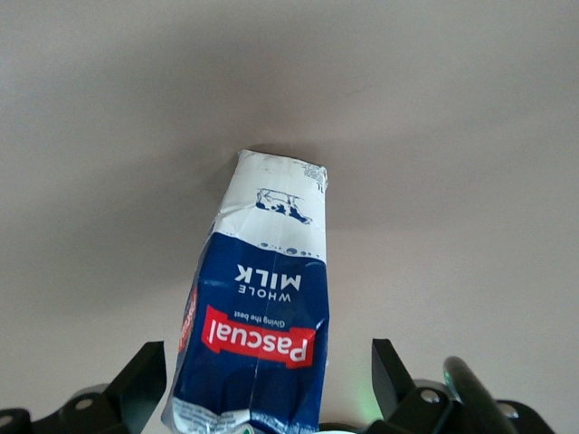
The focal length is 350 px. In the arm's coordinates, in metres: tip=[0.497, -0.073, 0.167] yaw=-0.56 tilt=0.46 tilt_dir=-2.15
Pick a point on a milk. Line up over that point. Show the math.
Milk: at (262, 307)
Spot straight below the gripper: (268, 345)
Gap right in the image ~ -0.003 m
Gap up in the image ~ 0.007 m
Image right, in the arm's axes = (cos(yaw), sin(yaw)) = (cos(-0.56), sin(-0.56)) = (0.847, -0.531)
Image up, in the arm's axes = (-sin(yaw), cos(yaw)) = (0.531, 0.847)
Move = gap right * image right + gap up * image up = -0.003 * (0.847, -0.531) + 0.007 * (0.531, 0.847) = (0.001, 0.008) m
Target = tip + move = (0.497, -0.073) + (0.001, 0.008) = (0.498, -0.065) m
Length of the move = sqrt(0.001**2 + 0.008**2) = 0.008 m
Lined up before the move (within 0.02 m)? 0.008 < 0.02, so yes
